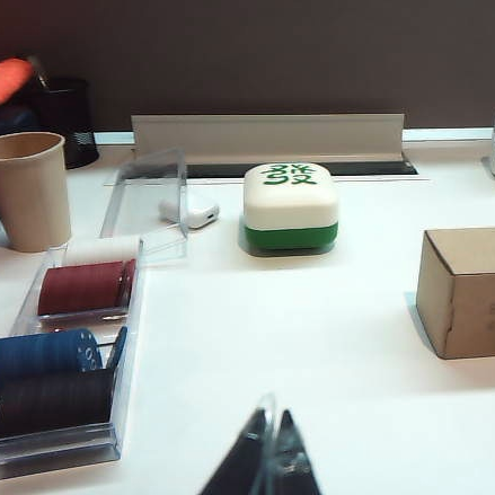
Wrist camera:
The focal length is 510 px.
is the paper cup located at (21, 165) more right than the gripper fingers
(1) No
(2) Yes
(1)
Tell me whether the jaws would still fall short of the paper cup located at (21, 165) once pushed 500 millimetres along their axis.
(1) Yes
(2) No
(2)
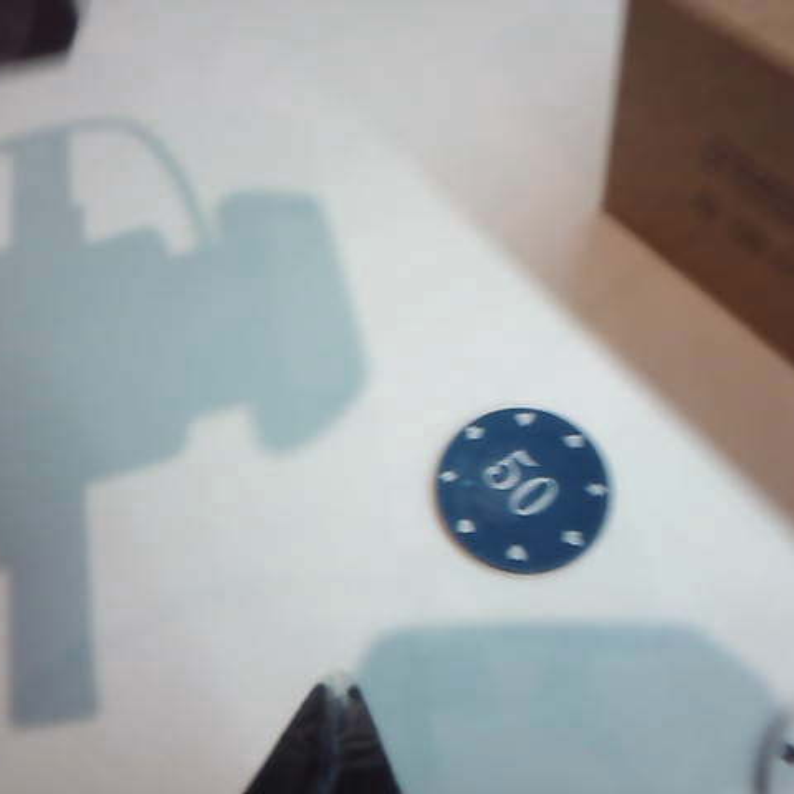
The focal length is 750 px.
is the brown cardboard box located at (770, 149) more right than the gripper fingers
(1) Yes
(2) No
(1)
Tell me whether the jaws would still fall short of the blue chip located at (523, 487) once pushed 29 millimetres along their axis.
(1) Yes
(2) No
(1)
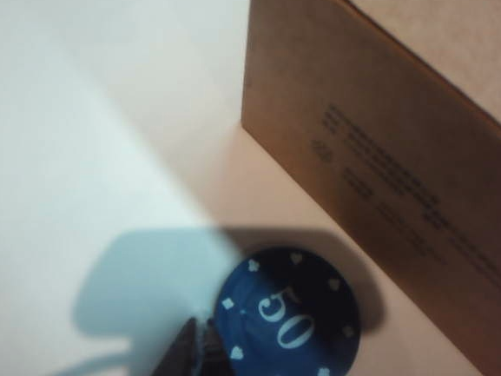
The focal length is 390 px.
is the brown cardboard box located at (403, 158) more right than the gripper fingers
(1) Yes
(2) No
(1)
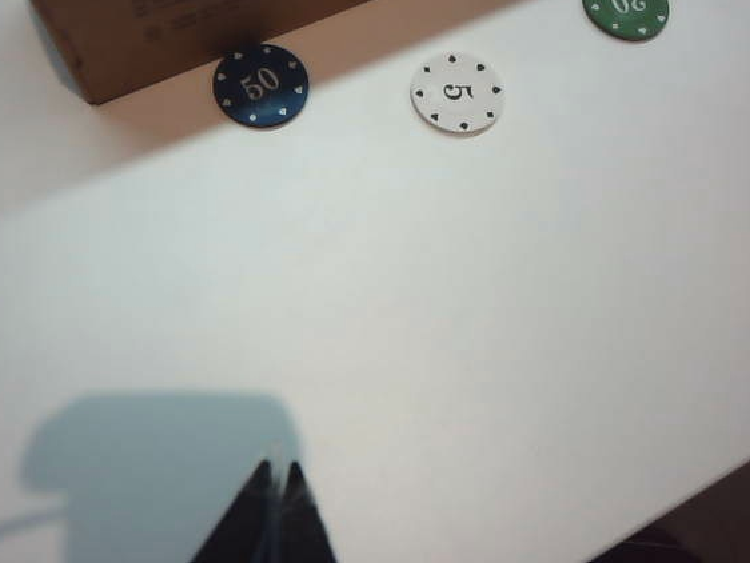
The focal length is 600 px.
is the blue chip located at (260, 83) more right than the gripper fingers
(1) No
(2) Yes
(1)
